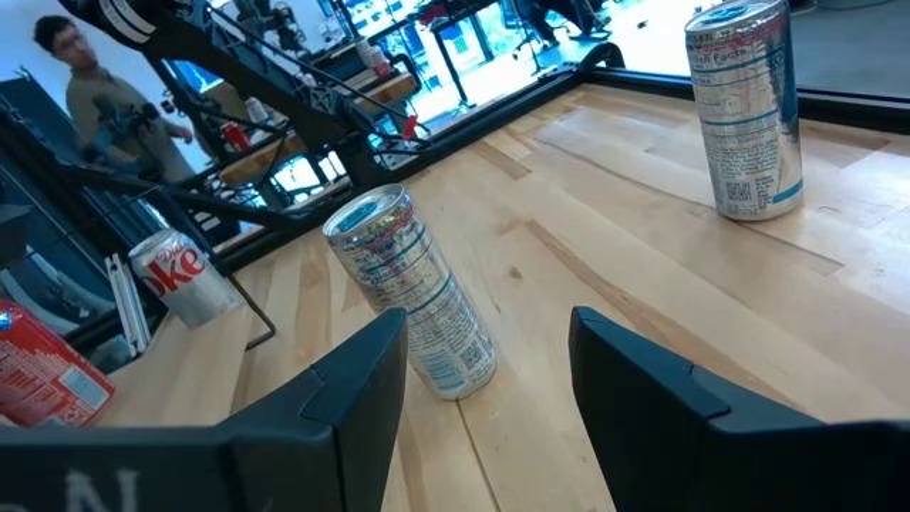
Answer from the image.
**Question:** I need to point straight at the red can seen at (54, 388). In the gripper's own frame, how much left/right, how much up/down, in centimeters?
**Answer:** left: 32.9, then down: 17.1

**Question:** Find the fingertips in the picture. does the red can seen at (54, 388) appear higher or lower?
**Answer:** lower

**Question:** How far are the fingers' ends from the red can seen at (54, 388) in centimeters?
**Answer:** 42.4

